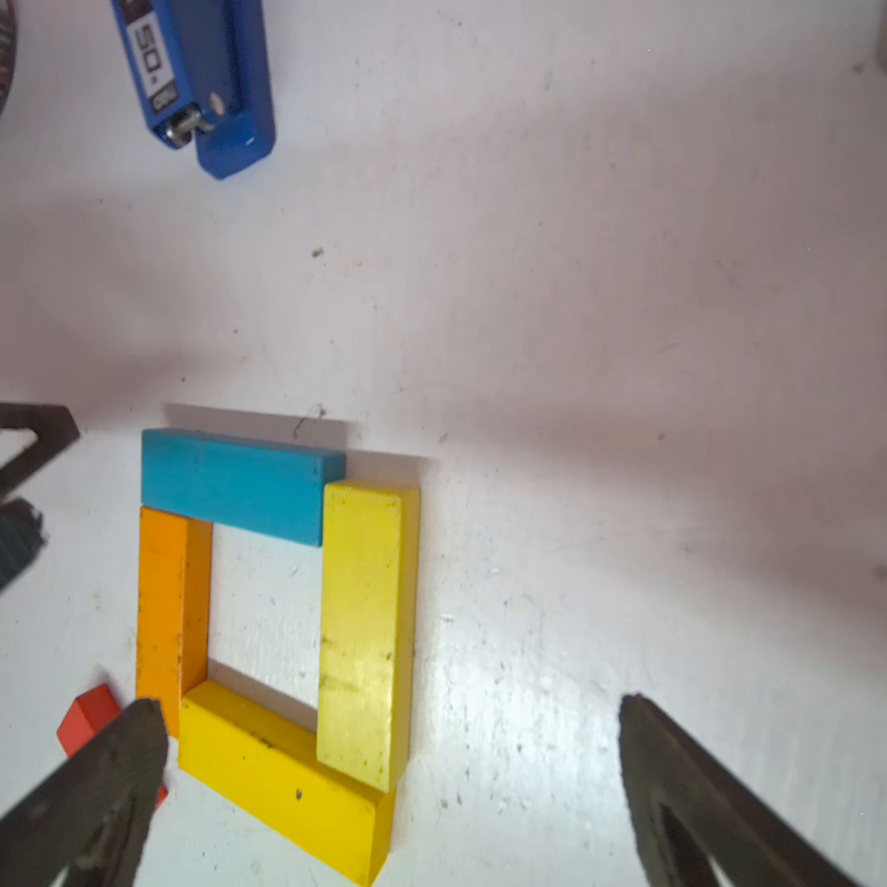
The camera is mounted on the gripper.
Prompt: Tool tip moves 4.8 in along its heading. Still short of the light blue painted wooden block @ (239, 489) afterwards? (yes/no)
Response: no

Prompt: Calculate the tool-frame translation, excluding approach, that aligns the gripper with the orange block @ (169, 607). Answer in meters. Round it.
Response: In the tool frame, pointing the fingers straight at the orange block @ (169, 607) calls for a shift of 0.10 m to the left and 0.06 m down.

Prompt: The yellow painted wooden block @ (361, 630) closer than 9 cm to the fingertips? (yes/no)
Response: yes

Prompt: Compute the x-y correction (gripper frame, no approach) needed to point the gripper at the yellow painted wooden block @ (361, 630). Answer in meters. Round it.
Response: Go 0.01 m to the left and 0.04 m down.

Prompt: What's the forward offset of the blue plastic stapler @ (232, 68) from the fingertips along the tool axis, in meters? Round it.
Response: 0.15 m from the fingertips.

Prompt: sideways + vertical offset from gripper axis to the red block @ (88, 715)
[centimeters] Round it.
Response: To line the gripper up with the red block @ (88, 715) in its own frame, it should move 15 cm to the left and 12 cm down.

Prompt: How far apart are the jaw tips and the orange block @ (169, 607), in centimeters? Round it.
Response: The gap is 15 cm.

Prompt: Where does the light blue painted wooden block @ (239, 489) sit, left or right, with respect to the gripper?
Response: Looks like left.

